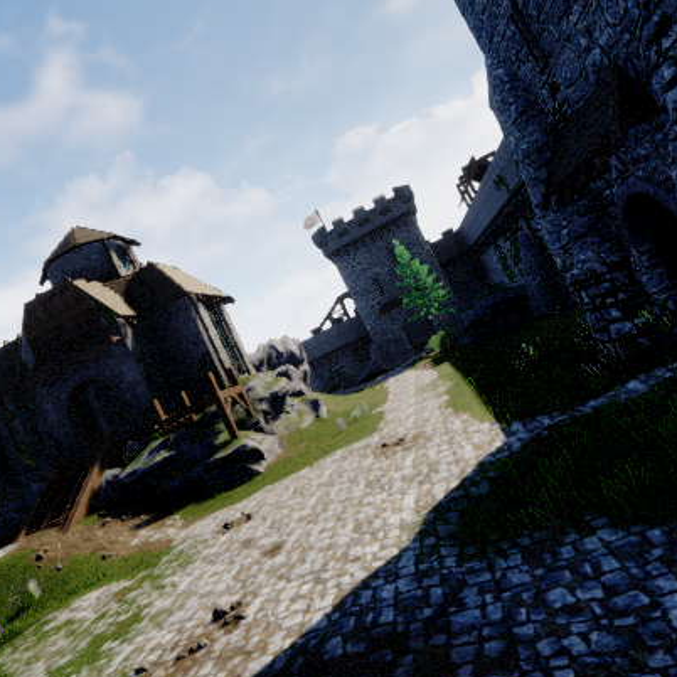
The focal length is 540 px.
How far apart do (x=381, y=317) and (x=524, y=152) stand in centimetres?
4328

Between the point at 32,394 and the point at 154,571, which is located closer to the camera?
the point at 154,571

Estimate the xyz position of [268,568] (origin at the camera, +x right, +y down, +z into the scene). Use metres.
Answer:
(-1.45, 4.58, 10.81)

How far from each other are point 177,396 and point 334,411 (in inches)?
349

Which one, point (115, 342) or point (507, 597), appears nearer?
point (507, 597)

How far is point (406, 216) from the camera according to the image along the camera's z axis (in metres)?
59.4

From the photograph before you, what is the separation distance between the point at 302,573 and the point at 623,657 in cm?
567

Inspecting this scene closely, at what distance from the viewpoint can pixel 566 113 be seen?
1484cm

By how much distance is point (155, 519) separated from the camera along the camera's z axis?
801 inches

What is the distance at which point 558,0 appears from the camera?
12.4 m

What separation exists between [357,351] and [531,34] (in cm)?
5118

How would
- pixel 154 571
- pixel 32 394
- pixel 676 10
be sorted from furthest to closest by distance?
pixel 32 394
pixel 154 571
pixel 676 10

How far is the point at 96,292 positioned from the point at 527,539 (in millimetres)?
26186

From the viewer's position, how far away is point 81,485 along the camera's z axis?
2356 centimetres

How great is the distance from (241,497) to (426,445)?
26.8 feet

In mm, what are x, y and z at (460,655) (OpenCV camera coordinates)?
(1249, 3356, 5997)

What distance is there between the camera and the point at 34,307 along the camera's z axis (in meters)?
27.6

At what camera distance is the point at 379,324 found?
199 ft

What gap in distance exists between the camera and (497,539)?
875cm

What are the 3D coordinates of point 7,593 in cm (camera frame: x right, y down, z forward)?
(-1103, 848, 1698)

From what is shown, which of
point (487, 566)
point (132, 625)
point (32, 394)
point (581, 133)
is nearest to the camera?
point (487, 566)

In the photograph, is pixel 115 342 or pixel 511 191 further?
pixel 511 191

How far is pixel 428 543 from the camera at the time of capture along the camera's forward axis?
30.2 ft
